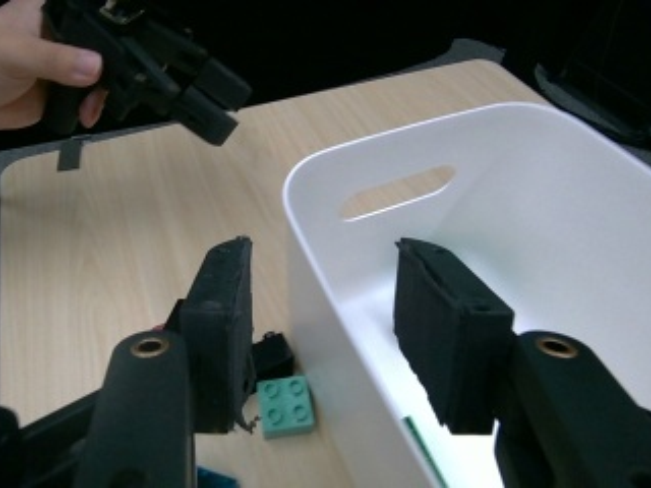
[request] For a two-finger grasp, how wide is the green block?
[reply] ~3.0 cm
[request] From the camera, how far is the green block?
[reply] ~27.8 cm
